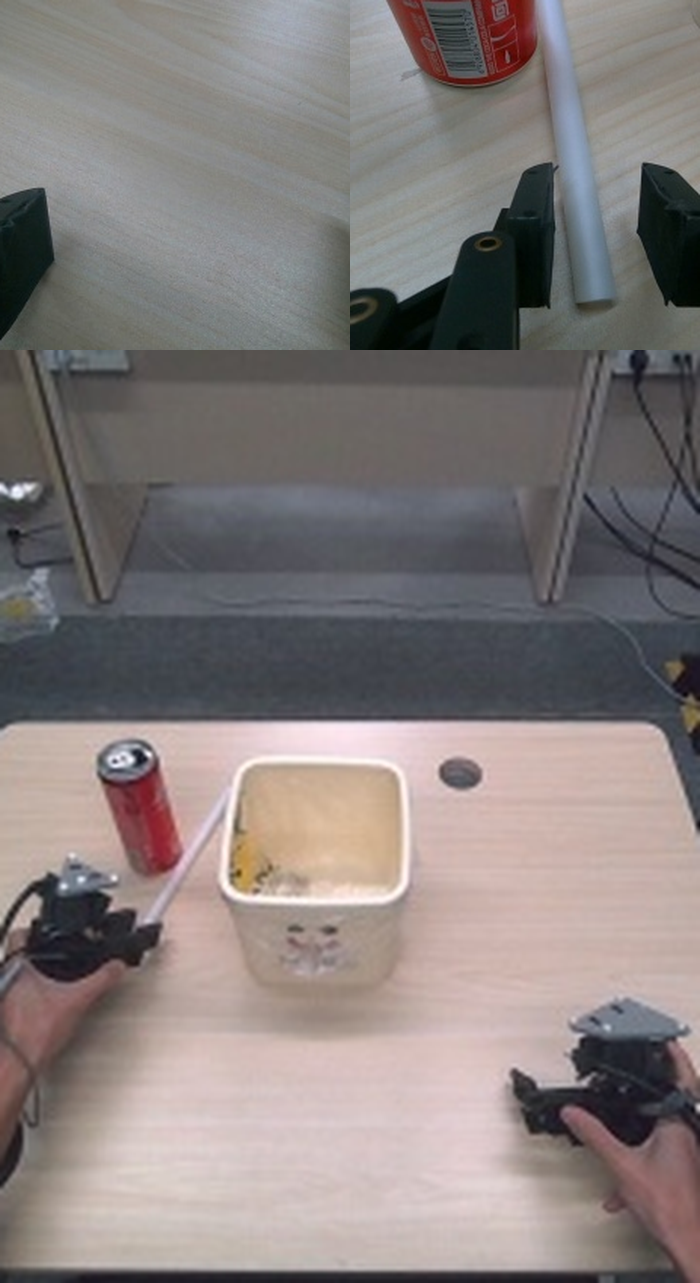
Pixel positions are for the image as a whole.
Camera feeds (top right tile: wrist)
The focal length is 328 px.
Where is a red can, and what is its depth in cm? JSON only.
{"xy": [460, 33], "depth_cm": 11.4}
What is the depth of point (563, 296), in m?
0.103
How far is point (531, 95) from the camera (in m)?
0.142
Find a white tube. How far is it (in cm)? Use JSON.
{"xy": [573, 153], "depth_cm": 12.3}
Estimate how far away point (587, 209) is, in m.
0.112
